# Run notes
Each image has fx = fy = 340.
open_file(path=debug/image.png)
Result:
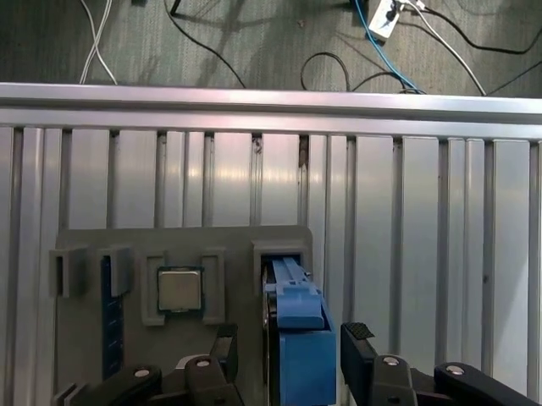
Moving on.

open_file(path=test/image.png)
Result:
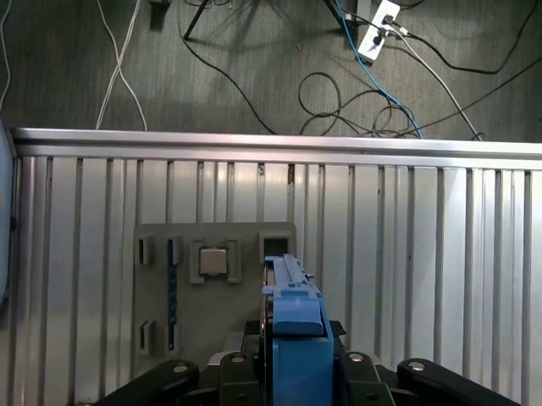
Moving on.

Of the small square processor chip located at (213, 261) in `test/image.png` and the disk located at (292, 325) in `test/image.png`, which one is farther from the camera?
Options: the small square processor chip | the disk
the small square processor chip
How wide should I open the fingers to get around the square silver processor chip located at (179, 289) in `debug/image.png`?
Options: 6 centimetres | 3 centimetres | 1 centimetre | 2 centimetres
3 centimetres
